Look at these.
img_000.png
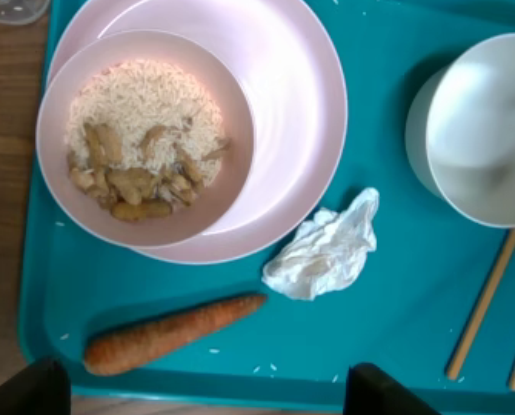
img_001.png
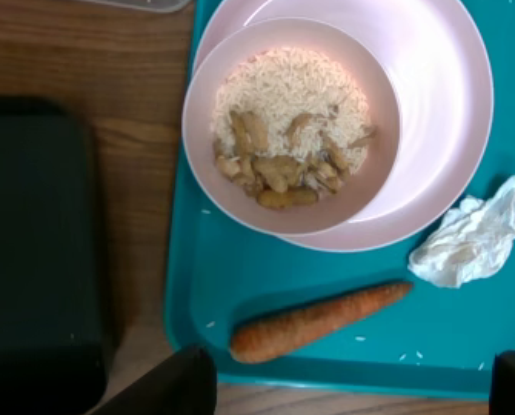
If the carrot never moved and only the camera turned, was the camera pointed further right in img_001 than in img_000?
No
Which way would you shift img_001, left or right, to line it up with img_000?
Left
